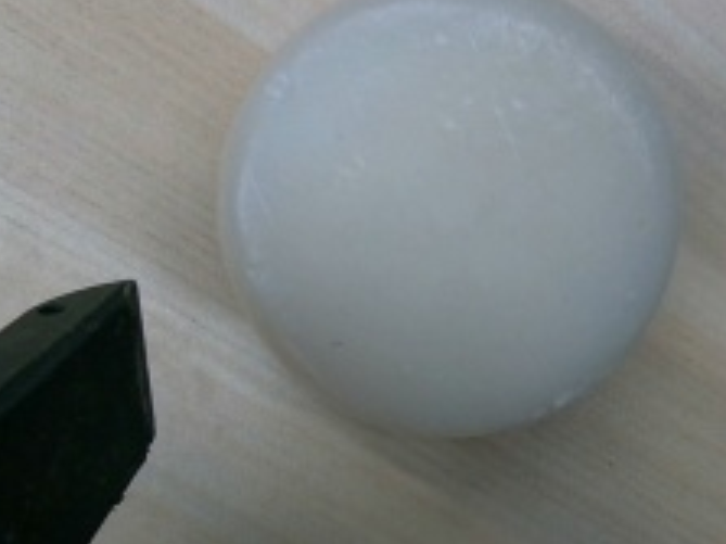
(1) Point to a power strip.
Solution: The camera can't see the power strip from here.
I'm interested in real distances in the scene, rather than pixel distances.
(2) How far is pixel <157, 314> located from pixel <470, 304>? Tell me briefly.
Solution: Roughly 0.065 m.
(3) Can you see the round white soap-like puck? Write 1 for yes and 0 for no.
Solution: 1
